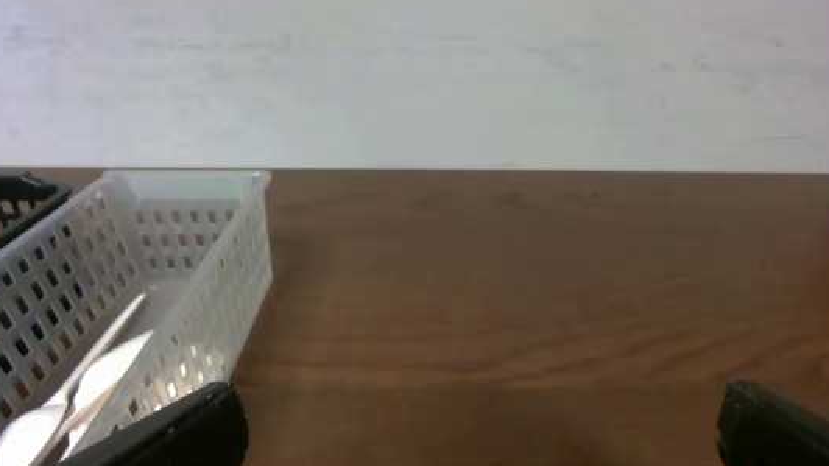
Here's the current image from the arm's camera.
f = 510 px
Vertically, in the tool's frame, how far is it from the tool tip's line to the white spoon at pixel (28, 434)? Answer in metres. 0.134 m down
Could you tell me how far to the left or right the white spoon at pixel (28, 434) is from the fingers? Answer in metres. 0.236 m to the left
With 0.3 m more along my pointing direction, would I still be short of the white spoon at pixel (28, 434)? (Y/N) N
